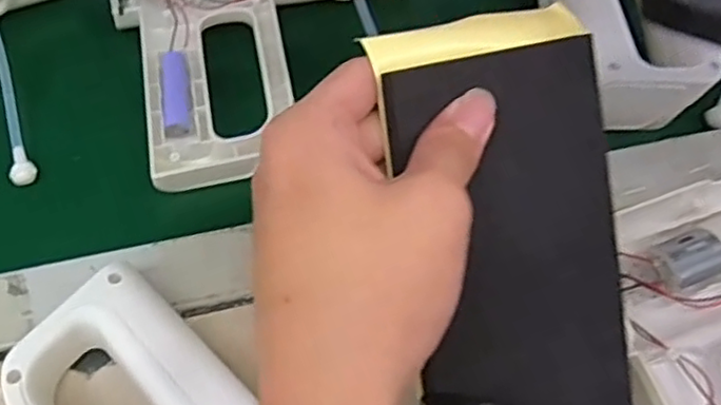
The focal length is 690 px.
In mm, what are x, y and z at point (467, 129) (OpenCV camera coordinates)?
(37, -26, 251)

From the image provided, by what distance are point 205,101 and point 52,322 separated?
0.495 ft

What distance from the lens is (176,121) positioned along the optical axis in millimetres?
386

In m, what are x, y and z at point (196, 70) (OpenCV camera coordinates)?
(-0.099, -0.079, 0.400)

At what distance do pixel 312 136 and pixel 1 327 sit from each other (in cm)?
22.5

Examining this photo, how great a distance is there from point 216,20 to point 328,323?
0.292m

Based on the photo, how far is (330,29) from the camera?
0.480 meters

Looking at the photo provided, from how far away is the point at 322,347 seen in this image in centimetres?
18.2

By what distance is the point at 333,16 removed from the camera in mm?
475

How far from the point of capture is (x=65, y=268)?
356 mm

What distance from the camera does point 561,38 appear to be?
28.8cm

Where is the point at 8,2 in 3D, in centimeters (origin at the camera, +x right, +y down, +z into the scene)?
(-22.5, -12.7, 40.3)

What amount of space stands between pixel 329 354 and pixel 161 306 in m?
0.178

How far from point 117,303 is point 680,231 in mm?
289

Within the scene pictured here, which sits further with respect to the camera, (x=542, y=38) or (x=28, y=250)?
(x=28, y=250)

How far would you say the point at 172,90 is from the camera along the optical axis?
0.392m

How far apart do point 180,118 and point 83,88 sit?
3.60 inches

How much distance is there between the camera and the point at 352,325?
0.188 m

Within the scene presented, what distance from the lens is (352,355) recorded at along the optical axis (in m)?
0.185
